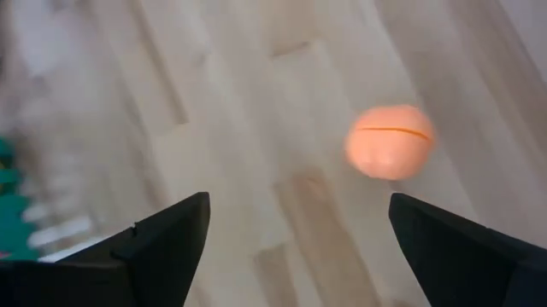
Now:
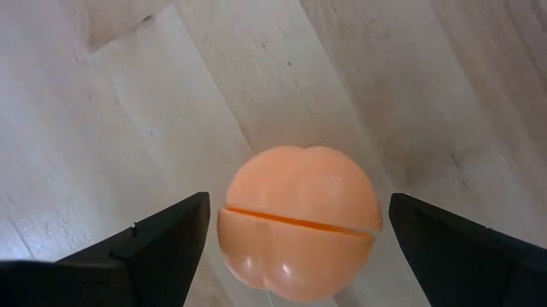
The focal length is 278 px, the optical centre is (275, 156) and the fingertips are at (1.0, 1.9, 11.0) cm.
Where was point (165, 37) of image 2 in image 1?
[314, 54]
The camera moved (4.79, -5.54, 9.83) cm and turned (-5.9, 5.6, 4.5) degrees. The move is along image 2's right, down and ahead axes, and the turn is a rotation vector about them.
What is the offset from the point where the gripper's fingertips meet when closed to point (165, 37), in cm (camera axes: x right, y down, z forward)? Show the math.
In image 1: (314, 54)
Lens distortion: small
Corrected for the turn = (314, 54) rotated by (5.9, -5.6, -4.5) degrees = (278, 19)
Shift in x = 278 - 165 = 113 px
Pixels from centre = 278 - 275 = 3 px
Depth = (focal length · move right - pixels from centre · move ahead) / shift = (278 · 4.79 - 3 · 9.83) / 113 = (1331.62 - 29.49) / 113 = 1302.13 / 113 = 11.5 cm
Right of the camera = (x - centre x) · depth / focal length = (165 - 275) · 11.5 / 278 = -4.6 cm
Down from the camera = (y - centre y) · depth / focal length = (37 - 156) · 11.5 / 278 = -4.9 cm
From the fingertips = (right, down, depth) - fingertips = (-4.6, -4.9, 11.5) - (1.0, 1.9, 11.0) = (-5.6, -6.8, 0.5) cm
Is that point where the fingertips would close? no
